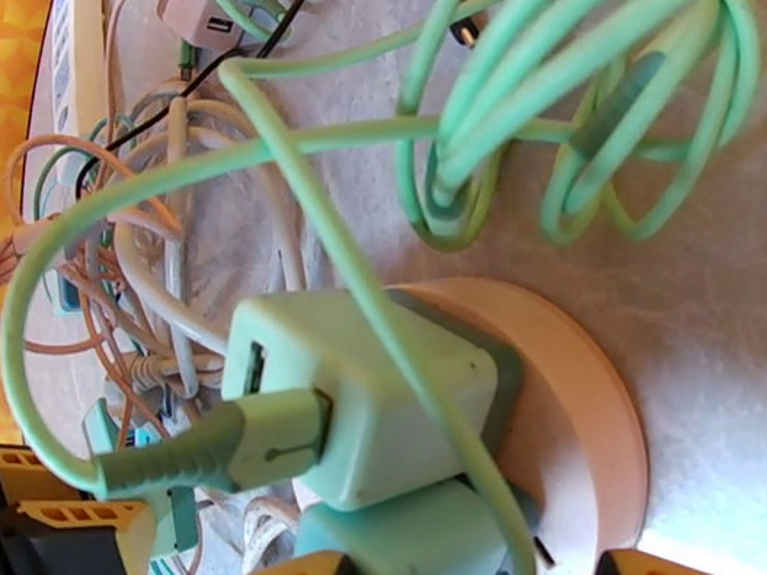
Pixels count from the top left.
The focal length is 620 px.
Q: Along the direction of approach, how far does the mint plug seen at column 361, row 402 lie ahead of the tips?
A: Estimated 0.010 m.
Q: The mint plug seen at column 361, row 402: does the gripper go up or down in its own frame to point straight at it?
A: You'd move up.
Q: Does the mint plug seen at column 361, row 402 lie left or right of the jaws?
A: Left, no doubt.
